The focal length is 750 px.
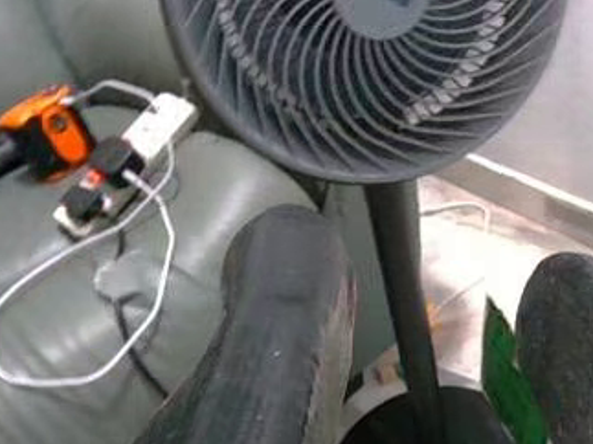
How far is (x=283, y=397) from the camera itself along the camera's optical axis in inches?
2.50

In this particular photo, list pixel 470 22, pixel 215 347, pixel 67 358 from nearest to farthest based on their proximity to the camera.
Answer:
1. pixel 215 347
2. pixel 470 22
3. pixel 67 358

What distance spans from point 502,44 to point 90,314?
439 mm

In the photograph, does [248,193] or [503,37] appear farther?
[248,193]

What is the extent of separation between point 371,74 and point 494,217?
3.041 ft

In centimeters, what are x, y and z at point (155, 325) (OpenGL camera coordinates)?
(-12.6, -9.5, -69.8)

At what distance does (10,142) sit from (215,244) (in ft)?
1.250

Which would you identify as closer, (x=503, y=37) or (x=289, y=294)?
(x=289, y=294)

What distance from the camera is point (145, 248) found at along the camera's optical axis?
0.746 metres

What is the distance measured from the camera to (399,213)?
2.227 ft

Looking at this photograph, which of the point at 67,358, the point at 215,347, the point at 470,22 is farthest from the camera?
the point at 67,358

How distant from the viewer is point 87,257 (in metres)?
0.766

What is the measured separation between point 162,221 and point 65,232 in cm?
13.7

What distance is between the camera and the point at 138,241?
757 millimetres

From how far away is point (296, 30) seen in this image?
17.88 inches

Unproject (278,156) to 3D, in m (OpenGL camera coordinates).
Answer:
(-0.011, 0.041, -0.483)

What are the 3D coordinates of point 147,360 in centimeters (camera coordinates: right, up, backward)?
(-13.2, -12.5, -69.3)

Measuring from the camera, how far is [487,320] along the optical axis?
3.101 ft

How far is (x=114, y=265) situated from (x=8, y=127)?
0.277 meters

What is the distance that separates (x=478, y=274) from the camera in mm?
1246

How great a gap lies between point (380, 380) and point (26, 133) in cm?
58.7

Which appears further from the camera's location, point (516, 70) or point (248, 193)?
point (248, 193)

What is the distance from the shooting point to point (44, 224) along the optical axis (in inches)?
33.94
